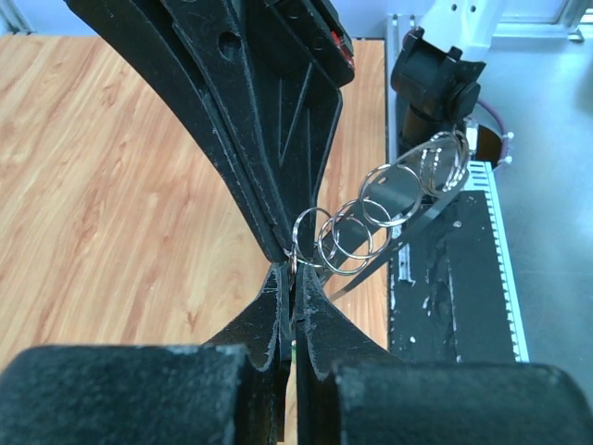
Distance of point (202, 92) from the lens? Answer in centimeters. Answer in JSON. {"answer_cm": 14.3}
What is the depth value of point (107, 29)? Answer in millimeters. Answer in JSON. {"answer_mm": 138}
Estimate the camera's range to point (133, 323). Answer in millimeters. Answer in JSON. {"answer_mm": 422}
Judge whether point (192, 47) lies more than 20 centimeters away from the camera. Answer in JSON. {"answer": false}
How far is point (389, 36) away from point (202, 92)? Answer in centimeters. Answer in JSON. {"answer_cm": 62.9}
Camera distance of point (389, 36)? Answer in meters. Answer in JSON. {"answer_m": 0.679}
